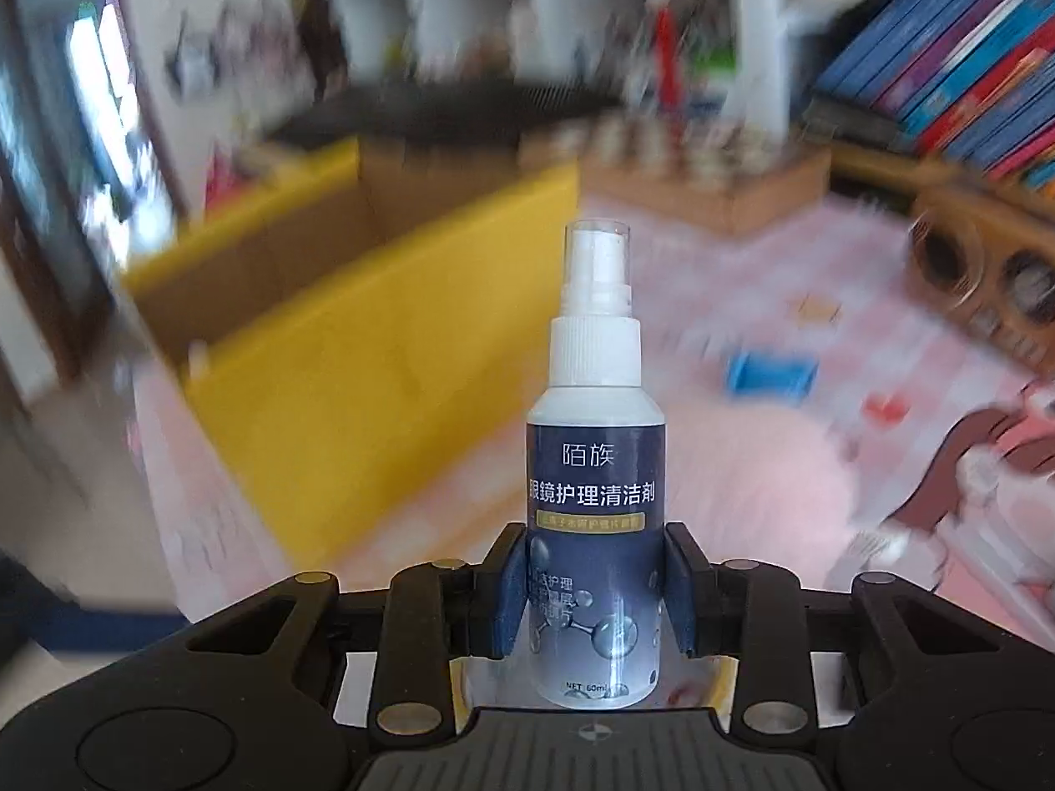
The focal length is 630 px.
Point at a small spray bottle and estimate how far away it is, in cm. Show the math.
Location: (593, 431)
Edge pixels: (527, 465), (663, 465)
Size in pixels = 663 - 527 = 136 px
True size ~ 2.8 cm
Depth = focal length * true size / size in pixels = 630 * 2.8 / 136 = 13.0 cm
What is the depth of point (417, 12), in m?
1.006
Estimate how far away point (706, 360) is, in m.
0.361
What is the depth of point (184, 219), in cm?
214.5
